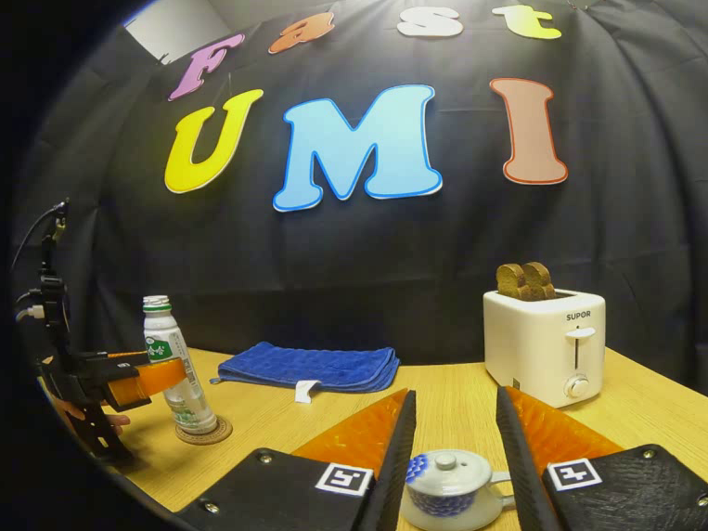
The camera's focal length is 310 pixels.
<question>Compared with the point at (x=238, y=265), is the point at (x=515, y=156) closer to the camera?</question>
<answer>yes</answer>
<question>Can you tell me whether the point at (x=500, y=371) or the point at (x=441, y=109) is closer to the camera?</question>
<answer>point at (x=500, y=371)</answer>
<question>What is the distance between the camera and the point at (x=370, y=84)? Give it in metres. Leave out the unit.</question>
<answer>0.611</answer>
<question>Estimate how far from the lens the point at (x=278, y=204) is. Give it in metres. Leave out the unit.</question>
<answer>0.624</answer>
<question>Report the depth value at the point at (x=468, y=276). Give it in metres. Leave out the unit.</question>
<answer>0.538</answer>
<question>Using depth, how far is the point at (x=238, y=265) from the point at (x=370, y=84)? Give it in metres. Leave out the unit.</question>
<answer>0.584</answer>
